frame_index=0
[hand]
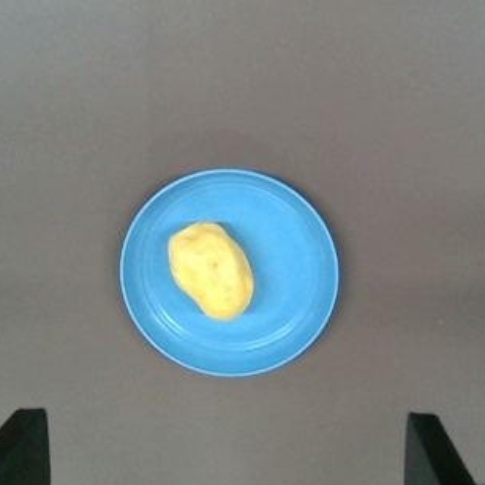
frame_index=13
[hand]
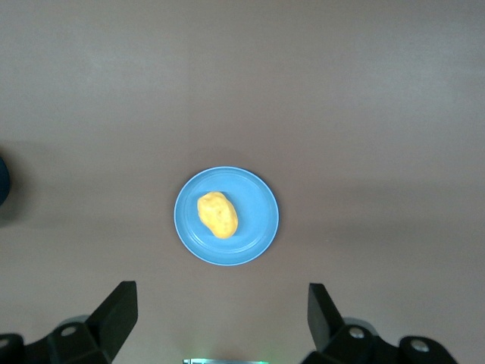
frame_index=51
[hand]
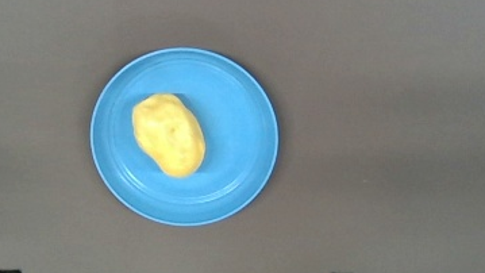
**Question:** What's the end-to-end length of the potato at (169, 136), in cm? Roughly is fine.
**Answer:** 9

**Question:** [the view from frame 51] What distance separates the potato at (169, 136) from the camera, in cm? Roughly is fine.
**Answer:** 51

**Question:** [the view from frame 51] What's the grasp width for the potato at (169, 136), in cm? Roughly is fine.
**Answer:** 6

